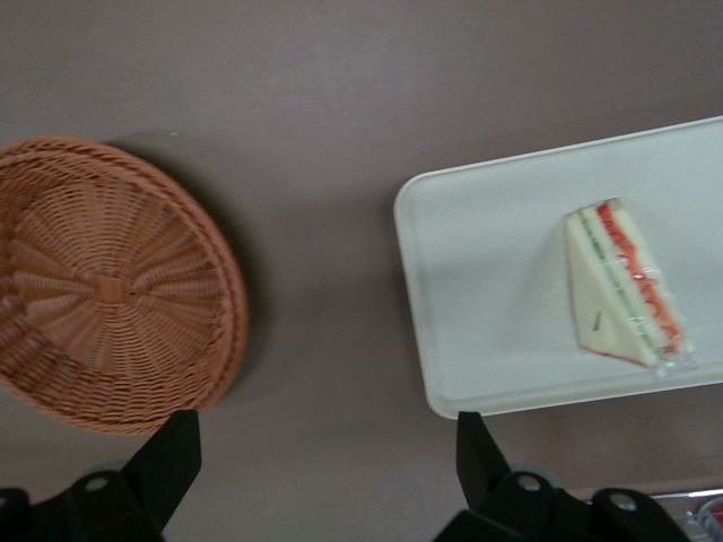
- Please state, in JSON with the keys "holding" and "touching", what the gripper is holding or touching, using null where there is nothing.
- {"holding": null, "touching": null}
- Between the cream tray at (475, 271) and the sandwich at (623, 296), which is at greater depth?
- The cream tray, it's more distant.
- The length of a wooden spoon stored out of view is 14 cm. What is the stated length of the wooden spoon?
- The stated length of the wooden spoon is 14 cm.
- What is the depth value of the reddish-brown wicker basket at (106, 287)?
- The depth is 43.7 centimeters.
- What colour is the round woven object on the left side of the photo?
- The round woven object is reddish-brown.
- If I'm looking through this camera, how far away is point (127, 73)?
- It's about 38.5 centimeters away.
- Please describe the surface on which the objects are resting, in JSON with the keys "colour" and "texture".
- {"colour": "grey", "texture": "smooth and plain"}
